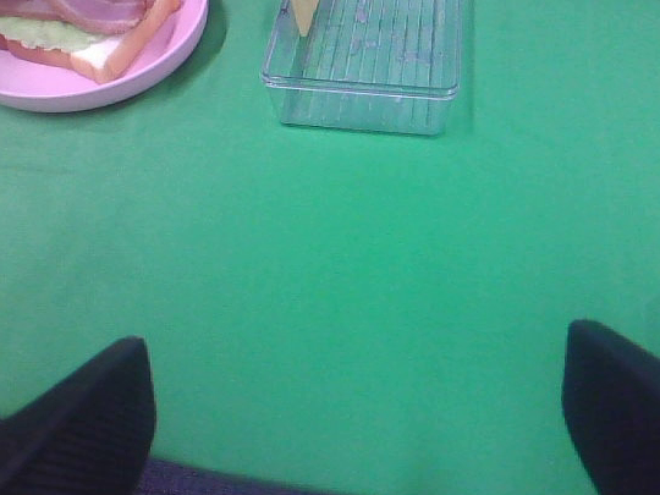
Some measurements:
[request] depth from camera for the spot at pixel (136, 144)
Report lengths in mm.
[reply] The camera is 439 millimetres from the spot at pixel (136, 144).
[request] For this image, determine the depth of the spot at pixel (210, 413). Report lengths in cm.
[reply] The depth is 33.9 centimetres.
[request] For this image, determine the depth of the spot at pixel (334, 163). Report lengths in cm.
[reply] 42.4 centimetres from the camera.
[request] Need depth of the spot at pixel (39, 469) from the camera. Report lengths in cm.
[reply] The spot at pixel (39, 469) sits about 8.2 centimetres away.
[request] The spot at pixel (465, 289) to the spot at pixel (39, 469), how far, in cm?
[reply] They're about 31.0 centimetres apart.
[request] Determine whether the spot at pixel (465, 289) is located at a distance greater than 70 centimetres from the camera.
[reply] No
